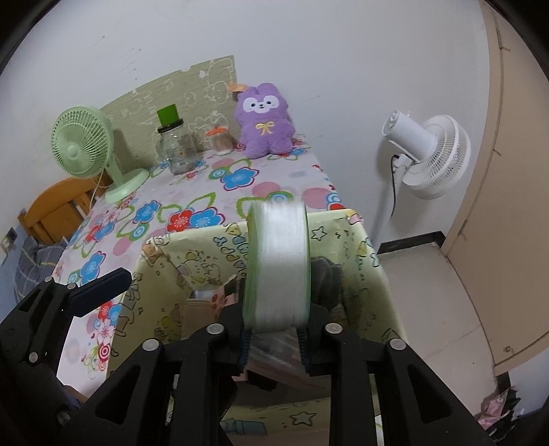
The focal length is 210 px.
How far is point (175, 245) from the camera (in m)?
0.183
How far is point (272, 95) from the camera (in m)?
0.466
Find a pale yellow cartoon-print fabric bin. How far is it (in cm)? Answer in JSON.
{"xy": [374, 274], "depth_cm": 12.9}
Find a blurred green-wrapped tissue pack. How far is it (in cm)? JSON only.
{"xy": [278, 261], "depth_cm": 7.5}
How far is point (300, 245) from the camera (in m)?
0.078
